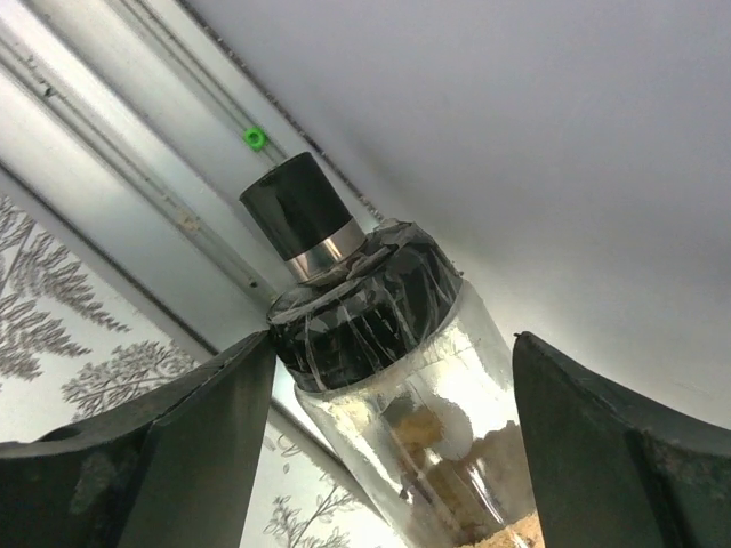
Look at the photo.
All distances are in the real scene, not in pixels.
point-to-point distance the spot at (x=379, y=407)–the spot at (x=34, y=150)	126 mm
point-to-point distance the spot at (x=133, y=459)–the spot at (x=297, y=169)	86 mm
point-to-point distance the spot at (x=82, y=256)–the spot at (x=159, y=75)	70 mm
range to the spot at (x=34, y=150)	151 mm
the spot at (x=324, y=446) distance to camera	175 mm
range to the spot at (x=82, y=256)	150 mm
